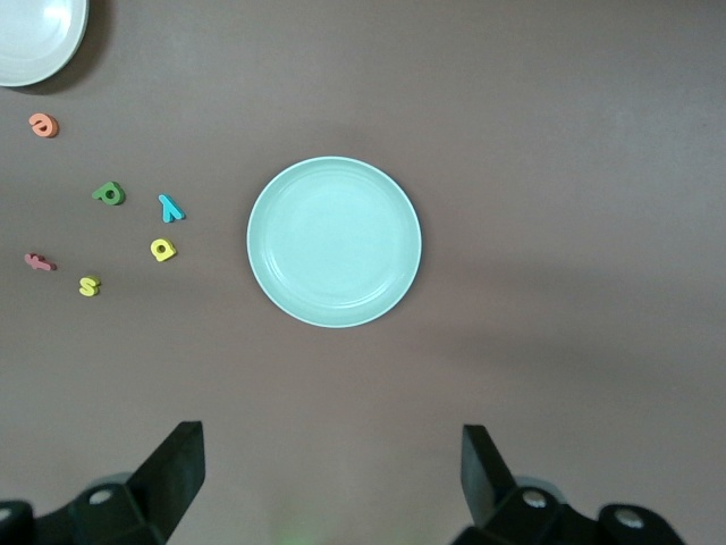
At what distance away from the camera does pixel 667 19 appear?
1.461 ft

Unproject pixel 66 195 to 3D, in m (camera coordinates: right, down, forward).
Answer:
(-0.364, -0.095, 0.529)

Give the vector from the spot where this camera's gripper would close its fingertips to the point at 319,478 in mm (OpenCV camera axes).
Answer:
(-55, 230, 456)

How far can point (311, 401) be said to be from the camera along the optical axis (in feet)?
1.93

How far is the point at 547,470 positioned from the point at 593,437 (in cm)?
7.7

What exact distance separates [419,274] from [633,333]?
275mm

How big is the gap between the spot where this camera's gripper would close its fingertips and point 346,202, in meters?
0.37

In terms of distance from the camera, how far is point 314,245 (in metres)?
0.52

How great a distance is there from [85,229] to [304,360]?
31.7 centimetres

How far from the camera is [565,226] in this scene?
50.6 cm

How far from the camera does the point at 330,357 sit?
567 mm

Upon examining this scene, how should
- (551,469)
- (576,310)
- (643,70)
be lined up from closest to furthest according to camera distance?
(643,70)
(576,310)
(551,469)

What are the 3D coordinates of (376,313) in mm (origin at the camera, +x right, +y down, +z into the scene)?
(12, 47, 525)

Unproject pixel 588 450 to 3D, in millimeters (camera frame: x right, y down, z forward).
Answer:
(298, 235, 583)

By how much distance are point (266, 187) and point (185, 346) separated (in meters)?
0.25

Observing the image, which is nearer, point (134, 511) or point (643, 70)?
point (134, 511)

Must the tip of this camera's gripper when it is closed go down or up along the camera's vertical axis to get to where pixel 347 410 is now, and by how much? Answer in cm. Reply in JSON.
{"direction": "down", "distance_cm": 12.2}

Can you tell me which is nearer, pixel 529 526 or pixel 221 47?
pixel 529 526

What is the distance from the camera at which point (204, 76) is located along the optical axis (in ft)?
1.58

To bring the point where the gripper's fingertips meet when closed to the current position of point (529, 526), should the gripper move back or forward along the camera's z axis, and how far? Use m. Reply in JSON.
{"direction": "back", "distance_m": 0.069}

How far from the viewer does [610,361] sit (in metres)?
0.55

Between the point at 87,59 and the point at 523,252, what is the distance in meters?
0.54

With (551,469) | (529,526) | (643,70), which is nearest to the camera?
(529,526)

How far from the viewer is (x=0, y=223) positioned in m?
0.54

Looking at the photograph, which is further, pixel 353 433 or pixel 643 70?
pixel 353 433

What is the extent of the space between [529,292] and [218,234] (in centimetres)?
38.3

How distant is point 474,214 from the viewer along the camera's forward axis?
0.51m
